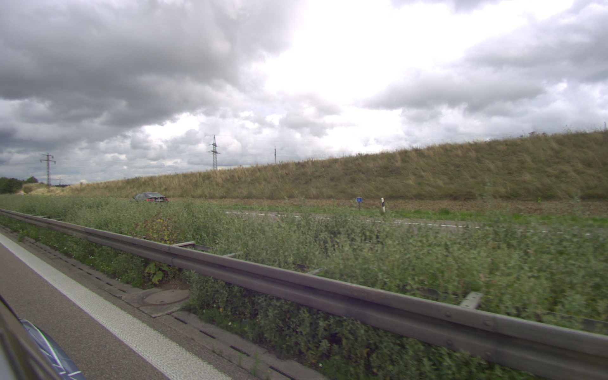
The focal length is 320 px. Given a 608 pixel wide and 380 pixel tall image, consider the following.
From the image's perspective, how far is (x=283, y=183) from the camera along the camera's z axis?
3387 cm

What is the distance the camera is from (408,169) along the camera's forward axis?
25.7 meters

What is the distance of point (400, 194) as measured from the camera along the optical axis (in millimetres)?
23223

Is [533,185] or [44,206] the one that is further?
[533,185]

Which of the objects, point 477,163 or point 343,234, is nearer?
point 343,234

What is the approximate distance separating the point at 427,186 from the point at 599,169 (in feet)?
29.9

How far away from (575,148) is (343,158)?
18.9 metres

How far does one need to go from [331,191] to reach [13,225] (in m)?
20.9

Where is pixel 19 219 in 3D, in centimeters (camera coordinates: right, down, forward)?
(-1163, 122, 1315)

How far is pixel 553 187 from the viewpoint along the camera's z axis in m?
17.7

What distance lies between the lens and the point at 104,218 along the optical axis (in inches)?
318

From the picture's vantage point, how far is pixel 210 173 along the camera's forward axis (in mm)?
47773

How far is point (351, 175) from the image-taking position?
2873 centimetres

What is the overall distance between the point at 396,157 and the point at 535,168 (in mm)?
10731

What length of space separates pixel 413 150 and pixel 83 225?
2565cm

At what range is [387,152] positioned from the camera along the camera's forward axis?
97.2ft

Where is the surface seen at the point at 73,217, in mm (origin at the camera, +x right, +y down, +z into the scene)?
(-6847, 839, 9588)

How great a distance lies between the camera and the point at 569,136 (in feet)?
68.6

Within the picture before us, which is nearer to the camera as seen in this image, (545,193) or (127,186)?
(545,193)

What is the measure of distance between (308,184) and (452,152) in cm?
1299

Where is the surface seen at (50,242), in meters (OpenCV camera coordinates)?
(-7.36, 1.53, 9.33)

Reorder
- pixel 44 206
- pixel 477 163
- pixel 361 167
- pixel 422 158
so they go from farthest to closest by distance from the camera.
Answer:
pixel 361 167, pixel 422 158, pixel 477 163, pixel 44 206

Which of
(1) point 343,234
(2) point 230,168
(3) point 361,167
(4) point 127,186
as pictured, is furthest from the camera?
(4) point 127,186
